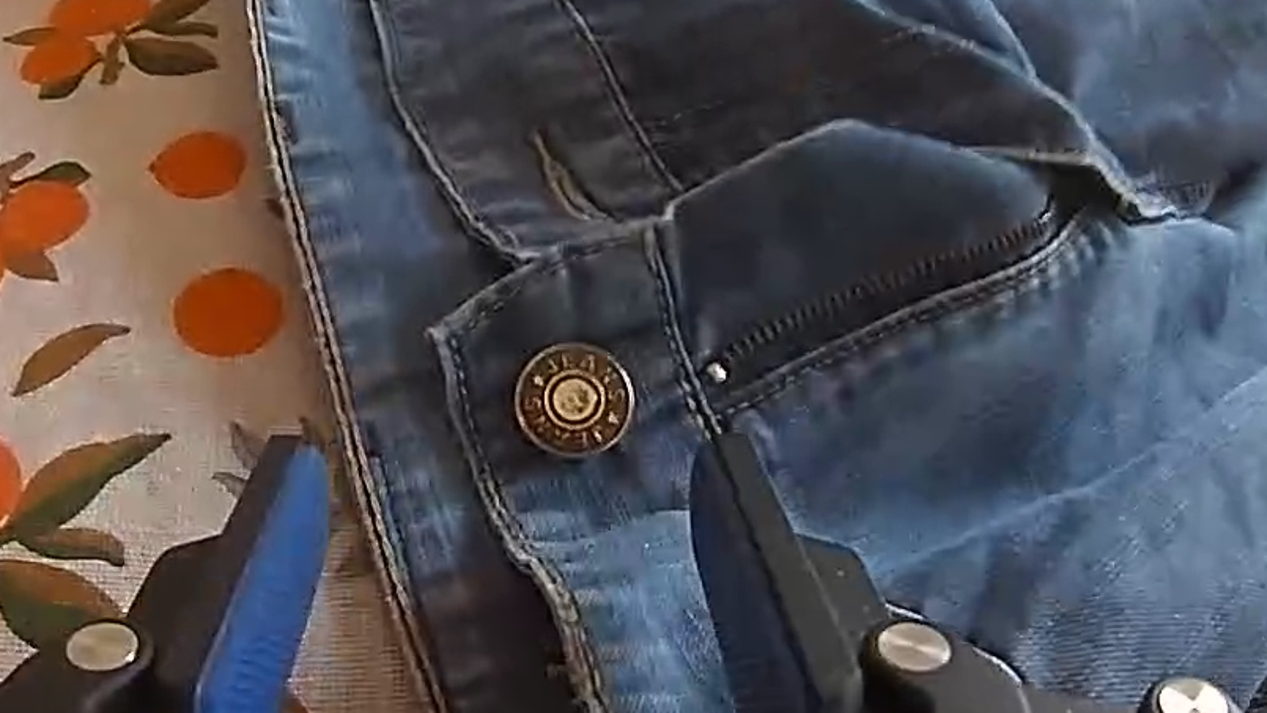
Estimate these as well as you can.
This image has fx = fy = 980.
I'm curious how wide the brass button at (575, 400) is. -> 1.9 cm
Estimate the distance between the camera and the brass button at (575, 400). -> 15.2 cm
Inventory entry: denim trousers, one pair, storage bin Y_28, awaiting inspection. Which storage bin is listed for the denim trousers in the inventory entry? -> Bin Y_28
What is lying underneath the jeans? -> A cloth printed with fruit and leaves is under the jeans.
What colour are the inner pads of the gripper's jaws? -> The inner pads of the gripper's jaws are blue.
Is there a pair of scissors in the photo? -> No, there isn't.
